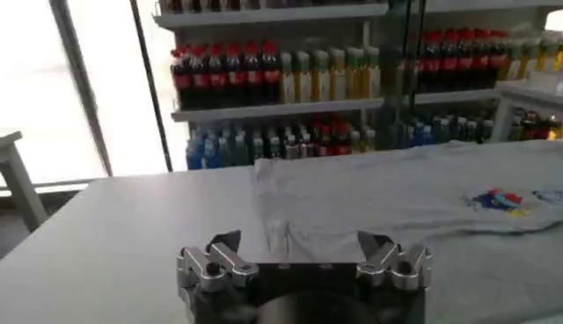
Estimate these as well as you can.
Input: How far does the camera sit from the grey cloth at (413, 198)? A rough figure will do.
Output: 38 centimeters.
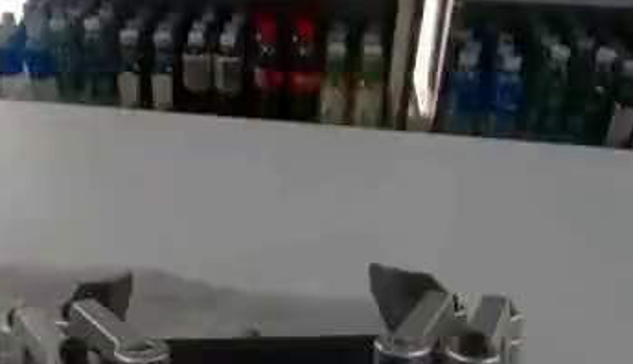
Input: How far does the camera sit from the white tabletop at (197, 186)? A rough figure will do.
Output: 39 centimeters.
